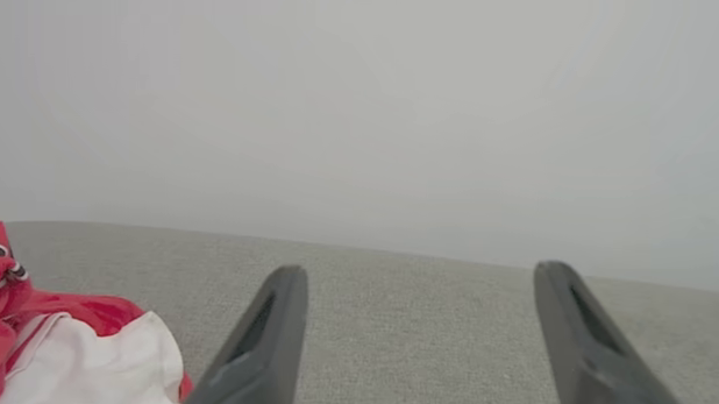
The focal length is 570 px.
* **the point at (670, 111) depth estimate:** 59.1 cm
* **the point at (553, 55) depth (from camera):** 56.9 cm
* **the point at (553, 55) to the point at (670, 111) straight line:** 15.2 cm
